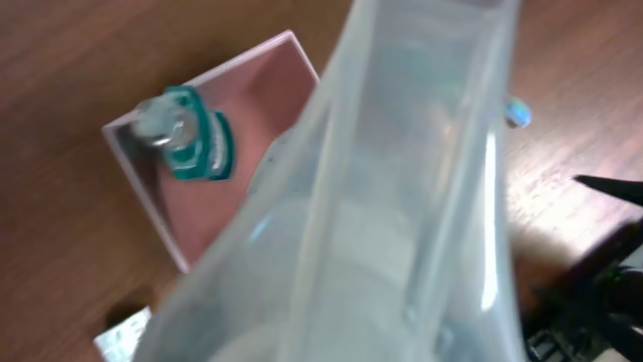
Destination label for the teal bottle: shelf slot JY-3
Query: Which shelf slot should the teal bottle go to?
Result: Slot JY-3
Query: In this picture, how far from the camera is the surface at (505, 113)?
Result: 0.408 meters.
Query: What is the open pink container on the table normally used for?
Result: It is used for holding or storing small items.
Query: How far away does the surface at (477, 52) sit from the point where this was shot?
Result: 0.409 meters.
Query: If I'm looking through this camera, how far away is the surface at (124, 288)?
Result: 0.376 meters.
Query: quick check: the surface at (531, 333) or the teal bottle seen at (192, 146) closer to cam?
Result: The teal bottle seen at (192, 146).
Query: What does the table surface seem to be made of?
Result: Brown wood
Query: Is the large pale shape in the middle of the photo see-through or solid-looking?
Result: It is cloudy and partly see-through.
